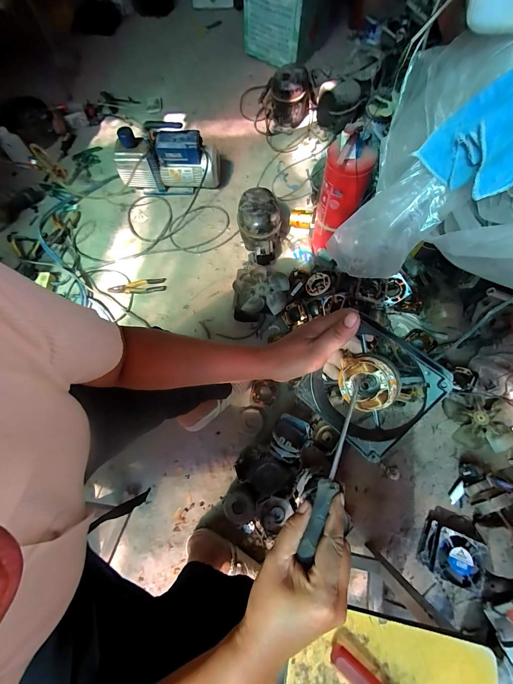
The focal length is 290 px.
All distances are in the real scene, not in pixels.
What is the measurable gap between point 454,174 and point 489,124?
0.062 meters

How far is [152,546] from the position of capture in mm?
756

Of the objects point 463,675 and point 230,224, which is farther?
point 230,224

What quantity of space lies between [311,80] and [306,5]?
1.318ft

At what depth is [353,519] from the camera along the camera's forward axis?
0.766 metres

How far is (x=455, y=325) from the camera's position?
0.903 meters

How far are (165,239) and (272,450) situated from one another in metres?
0.862

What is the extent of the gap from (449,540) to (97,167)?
1784mm

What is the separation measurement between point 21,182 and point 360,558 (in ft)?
5.729

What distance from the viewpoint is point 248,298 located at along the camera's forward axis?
3.044ft

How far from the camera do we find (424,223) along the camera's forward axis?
422mm

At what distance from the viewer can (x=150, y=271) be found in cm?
106.1

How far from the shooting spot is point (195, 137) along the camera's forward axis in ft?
3.387

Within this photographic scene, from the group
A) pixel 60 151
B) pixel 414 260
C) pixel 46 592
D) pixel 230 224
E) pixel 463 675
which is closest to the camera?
pixel 46 592

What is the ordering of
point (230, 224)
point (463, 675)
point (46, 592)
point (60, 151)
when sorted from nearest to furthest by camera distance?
1. point (46, 592)
2. point (463, 675)
3. point (230, 224)
4. point (60, 151)

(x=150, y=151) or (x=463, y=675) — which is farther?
(x=150, y=151)

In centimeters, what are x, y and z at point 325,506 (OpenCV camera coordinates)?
(6.9, 16.3, 28.3)

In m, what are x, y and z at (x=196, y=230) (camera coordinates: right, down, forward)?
(-0.234, -0.439, 1.121)

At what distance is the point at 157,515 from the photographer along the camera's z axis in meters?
0.786

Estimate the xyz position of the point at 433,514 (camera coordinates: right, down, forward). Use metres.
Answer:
(0.466, 0.457, 0.754)

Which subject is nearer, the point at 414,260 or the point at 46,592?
the point at 46,592

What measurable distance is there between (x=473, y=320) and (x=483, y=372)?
157 millimetres

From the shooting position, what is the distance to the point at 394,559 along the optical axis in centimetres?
72.9
